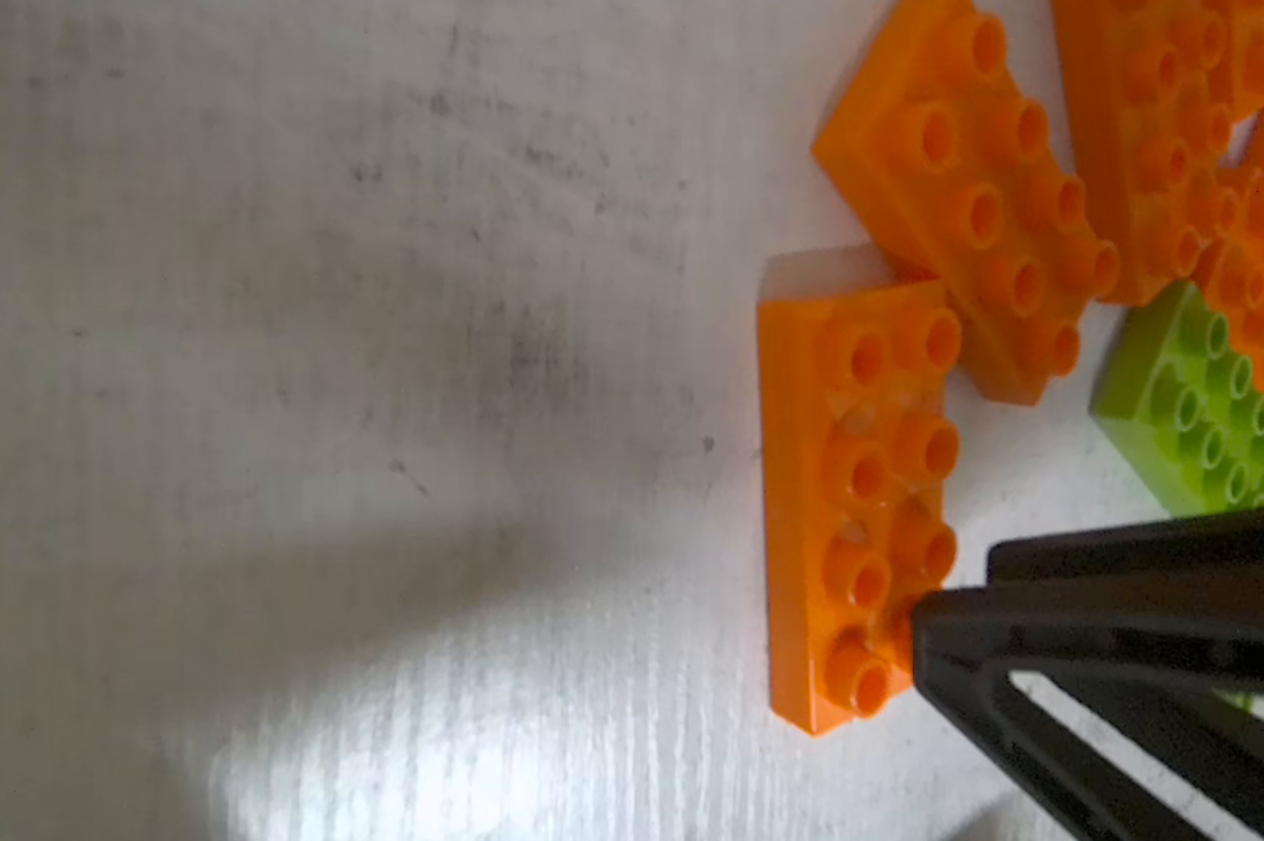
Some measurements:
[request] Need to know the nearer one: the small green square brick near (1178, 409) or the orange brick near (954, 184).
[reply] orange brick
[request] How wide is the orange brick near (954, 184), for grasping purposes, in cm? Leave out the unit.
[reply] 3.1
